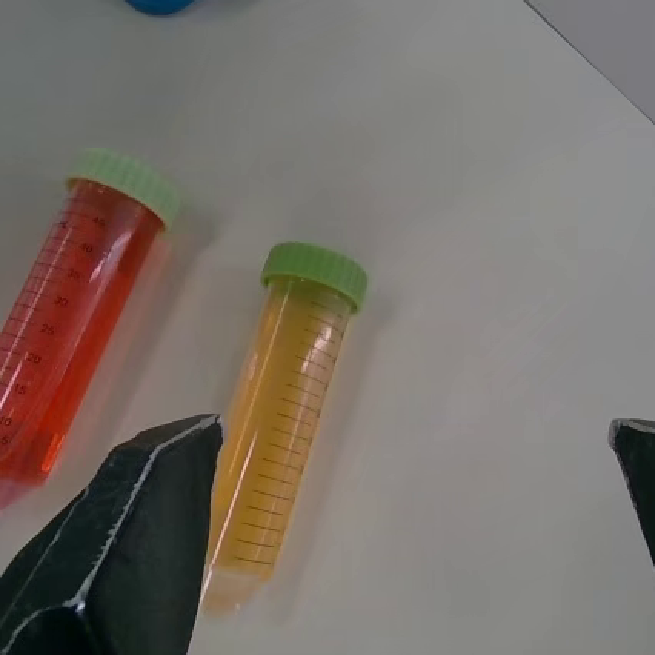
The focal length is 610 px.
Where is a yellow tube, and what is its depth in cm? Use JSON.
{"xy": [282, 425], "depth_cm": 19.3}
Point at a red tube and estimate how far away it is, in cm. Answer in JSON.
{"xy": [51, 348], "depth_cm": 17.8}
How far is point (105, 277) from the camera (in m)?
0.186
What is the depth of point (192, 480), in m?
0.085
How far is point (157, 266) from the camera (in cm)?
21.0
